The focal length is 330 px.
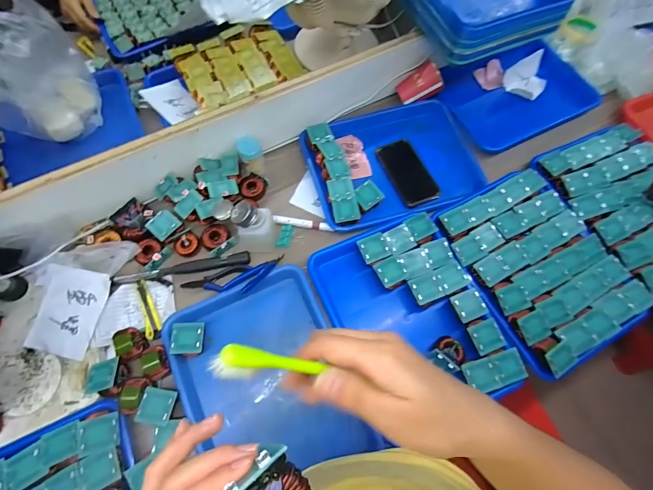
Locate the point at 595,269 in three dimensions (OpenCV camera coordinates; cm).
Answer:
(47.2, 4.4, 58.2)

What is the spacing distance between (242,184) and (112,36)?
51.0 centimetres

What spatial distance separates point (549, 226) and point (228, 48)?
76.9cm

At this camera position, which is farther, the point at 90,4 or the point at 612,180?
the point at 90,4

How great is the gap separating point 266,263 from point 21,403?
41.2 cm

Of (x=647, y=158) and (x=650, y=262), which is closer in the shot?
(x=650, y=262)

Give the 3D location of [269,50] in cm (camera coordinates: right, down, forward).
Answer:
(-13.1, -44.1, 75.2)

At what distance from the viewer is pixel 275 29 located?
784 mm

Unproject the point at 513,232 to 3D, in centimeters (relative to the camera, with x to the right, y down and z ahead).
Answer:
(34.0, -2.2, 60.0)

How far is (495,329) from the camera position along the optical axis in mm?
528

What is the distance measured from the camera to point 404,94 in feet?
2.424

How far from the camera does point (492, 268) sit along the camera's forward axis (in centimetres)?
57.0

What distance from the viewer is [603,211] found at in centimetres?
62.6

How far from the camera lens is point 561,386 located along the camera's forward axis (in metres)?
1.484

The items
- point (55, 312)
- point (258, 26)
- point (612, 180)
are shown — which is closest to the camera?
point (55, 312)

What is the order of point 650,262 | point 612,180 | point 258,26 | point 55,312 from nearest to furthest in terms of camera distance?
point 55,312 → point 650,262 → point 612,180 → point 258,26

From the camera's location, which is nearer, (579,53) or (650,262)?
(650,262)

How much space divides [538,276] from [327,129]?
478mm

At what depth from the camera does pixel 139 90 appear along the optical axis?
73.5 cm

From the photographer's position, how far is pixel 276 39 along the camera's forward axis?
76.7 centimetres

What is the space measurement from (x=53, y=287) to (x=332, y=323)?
1.501 ft

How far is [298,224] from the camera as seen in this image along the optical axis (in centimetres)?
62.8

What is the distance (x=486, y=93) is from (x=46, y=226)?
0.961m
